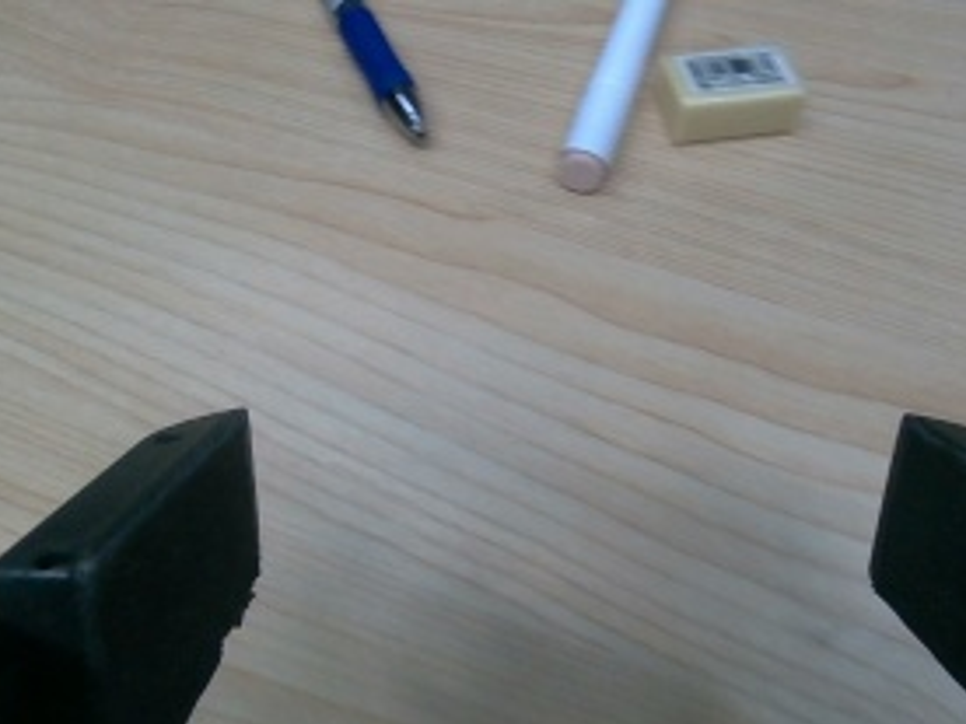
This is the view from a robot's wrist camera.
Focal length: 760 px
Which way should I push the eraser @ (733, 92) to get it farther from the blue pen @ (376, 57): left or right, from the camera's view?
right
If this photo were rotated a quarter turn clockwise, which part would the eraser @ (733, 92) end up in, top or bottom?
bottom
Would sliding the blue pen @ (376, 57) a little leftward in the image bring it nearer to the white pen @ (610, 92)?
no
